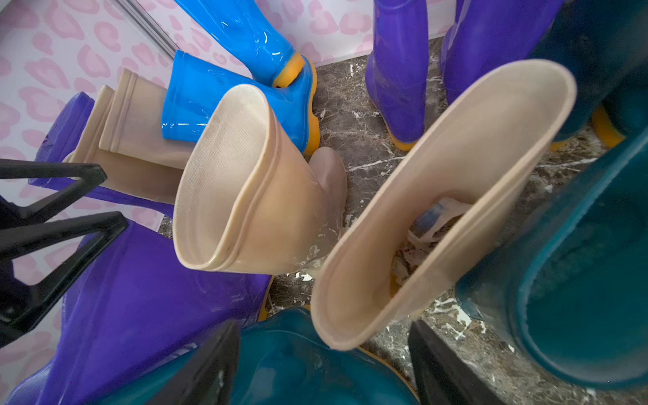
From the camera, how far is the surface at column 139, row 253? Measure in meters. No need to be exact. 0.23 m
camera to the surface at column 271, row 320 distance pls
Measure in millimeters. 319 mm
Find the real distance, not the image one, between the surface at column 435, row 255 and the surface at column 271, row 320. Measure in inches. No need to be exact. 11 in
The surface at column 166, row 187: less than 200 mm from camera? Nope
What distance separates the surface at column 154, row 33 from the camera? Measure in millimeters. 630 mm
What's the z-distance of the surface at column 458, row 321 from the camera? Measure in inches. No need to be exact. 12 in
